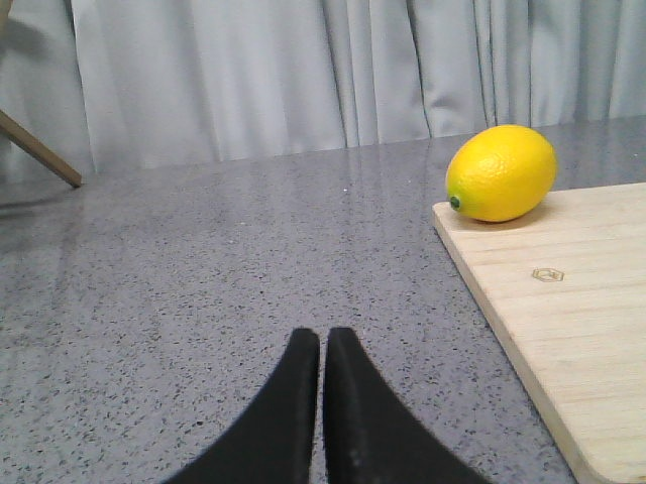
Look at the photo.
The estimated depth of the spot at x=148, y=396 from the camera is 259 millimeters.
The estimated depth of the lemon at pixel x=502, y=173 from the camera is 338 millimeters.
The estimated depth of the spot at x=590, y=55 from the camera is 703 millimeters.
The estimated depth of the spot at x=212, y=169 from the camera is 695 millimeters.
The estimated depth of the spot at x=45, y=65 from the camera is 678 millimeters.
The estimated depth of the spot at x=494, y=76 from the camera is 691 millimeters.
